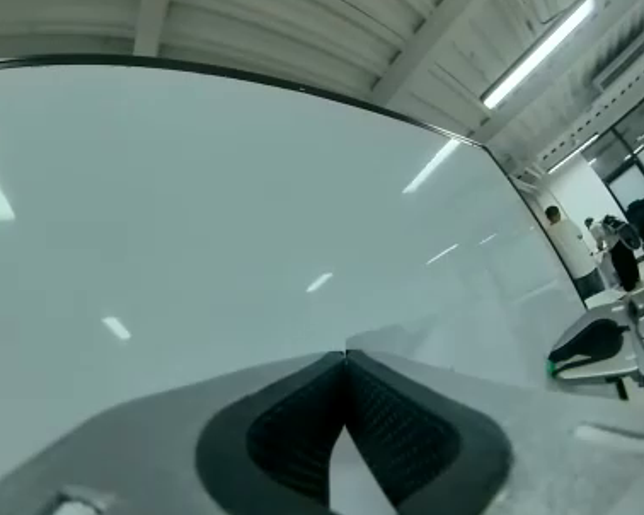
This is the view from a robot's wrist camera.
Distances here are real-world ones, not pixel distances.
[request] The point at x=563, y=82 is how far from the point at x=370, y=98? Answer in a sentence.
[reply] Going straight from the point at x=370, y=98 to the point at x=563, y=82 covers 282.0 cm.
[request] For this image, determine the depth of the point at x=184, y=271. Answer in a sentence.
[reply] The distance between the lens and the point at x=184, y=271 is 14.0 cm.
[request] Check: the point at x=339, y=89 nearer than 300 cm to camera?
[reply] Yep.
